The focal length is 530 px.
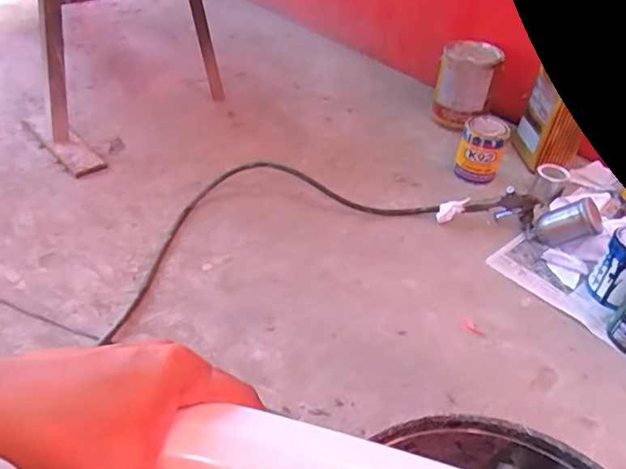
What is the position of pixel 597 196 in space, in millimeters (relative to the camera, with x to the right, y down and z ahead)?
(655, -89, 1221)

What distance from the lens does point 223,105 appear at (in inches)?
61.61

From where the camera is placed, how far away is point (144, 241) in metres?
1.066

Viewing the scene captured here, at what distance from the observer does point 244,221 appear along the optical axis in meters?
1.128

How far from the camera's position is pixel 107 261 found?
3.219ft

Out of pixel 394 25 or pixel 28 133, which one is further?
pixel 394 25

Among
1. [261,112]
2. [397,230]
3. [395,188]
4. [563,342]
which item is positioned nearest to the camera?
[563,342]

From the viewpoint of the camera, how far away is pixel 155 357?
0.261 metres

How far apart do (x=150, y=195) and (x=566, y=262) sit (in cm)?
90.2

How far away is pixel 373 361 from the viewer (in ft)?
2.918

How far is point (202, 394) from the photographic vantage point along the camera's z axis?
0.875 feet

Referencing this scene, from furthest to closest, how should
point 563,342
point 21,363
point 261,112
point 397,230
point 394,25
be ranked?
1. point 394,25
2. point 261,112
3. point 397,230
4. point 563,342
5. point 21,363

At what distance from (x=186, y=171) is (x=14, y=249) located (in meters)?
0.411

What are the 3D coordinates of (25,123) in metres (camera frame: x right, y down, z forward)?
(-0.699, -0.271, 1.289)

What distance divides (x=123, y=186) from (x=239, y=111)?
45.6 centimetres

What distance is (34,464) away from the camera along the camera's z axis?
0.760 feet

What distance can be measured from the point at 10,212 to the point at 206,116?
0.629 metres

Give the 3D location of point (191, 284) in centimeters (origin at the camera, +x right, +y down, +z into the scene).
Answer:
(-22.6, 9.3, 98.5)

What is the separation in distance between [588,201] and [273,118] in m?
0.818

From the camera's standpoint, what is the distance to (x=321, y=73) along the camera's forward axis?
173.0 cm

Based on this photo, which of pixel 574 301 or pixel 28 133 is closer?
pixel 574 301

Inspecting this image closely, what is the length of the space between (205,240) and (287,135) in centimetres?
44.4

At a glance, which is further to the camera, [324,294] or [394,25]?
[394,25]
